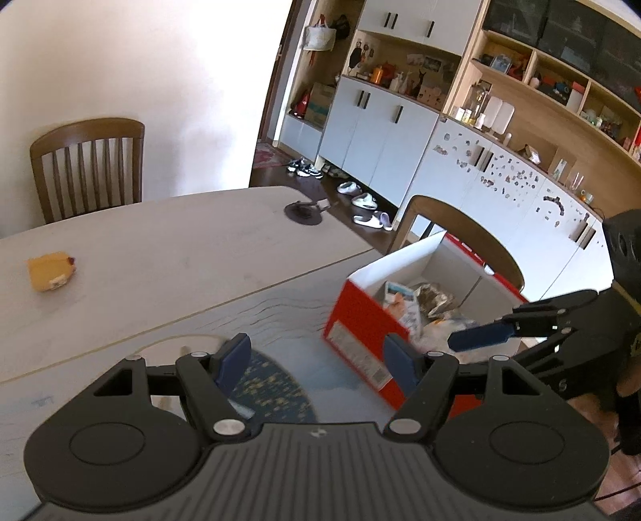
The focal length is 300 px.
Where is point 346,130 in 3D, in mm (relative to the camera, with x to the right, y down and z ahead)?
(234, -1120, 2301)

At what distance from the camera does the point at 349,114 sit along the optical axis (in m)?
2.224

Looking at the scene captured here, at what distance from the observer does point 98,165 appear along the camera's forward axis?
2.718 ft

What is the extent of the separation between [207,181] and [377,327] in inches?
46.01

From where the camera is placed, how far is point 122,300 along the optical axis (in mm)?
333

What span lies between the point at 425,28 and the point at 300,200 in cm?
192.5

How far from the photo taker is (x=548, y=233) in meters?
1.394

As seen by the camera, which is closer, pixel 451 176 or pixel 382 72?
pixel 451 176

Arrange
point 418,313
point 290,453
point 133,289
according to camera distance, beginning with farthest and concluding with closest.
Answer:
point 418,313, point 133,289, point 290,453

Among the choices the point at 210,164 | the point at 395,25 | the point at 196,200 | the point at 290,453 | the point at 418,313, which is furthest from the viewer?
the point at 395,25

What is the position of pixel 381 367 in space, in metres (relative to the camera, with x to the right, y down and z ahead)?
(0.073, 0.116, 0.327)

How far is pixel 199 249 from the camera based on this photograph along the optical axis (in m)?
0.448

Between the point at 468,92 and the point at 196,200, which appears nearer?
the point at 196,200

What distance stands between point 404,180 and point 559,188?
1.117 metres

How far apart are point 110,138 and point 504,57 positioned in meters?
2.260

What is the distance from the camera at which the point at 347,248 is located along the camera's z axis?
22.28 inches

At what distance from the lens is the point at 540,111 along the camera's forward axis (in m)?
1.398

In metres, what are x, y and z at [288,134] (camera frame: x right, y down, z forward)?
(-0.295, -1.331, 2.812)

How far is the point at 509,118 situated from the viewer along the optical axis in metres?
1.569

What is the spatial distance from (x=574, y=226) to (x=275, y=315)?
1.788 meters

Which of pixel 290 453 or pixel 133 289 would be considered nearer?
pixel 290 453

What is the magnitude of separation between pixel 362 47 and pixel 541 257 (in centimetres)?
214.1

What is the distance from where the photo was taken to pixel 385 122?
2.023m
